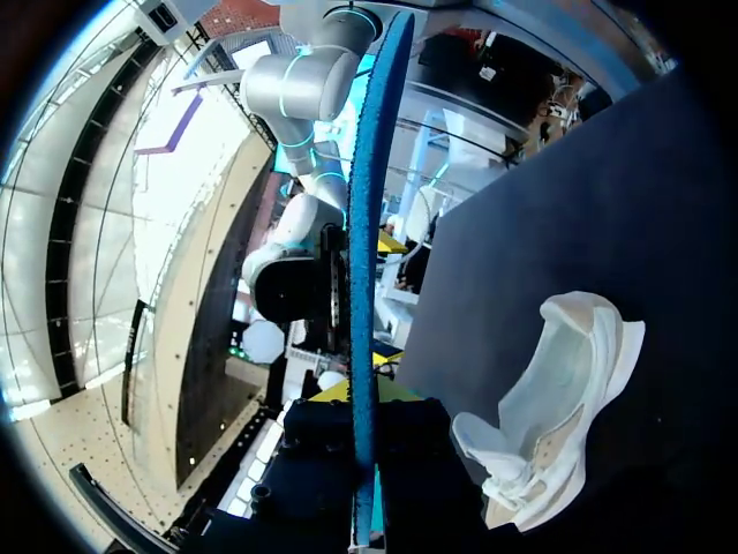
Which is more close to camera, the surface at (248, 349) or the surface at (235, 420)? The surface at (248, 349).
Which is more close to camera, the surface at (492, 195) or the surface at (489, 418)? The surface at (489, 418).
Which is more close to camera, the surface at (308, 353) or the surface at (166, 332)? The surface at (166, 332).
